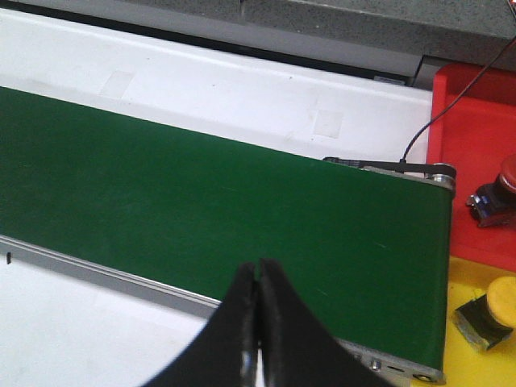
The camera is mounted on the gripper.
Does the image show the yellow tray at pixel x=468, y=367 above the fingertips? no
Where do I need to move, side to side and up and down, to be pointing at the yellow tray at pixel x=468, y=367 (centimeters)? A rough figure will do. 17 right, 19 down
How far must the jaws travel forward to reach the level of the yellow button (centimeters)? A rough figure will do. 14
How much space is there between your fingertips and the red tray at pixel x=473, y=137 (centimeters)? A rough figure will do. 42
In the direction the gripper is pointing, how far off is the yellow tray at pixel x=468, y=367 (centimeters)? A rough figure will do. 15
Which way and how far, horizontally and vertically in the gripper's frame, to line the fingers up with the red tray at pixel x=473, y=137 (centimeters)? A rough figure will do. 25 right, 4 down
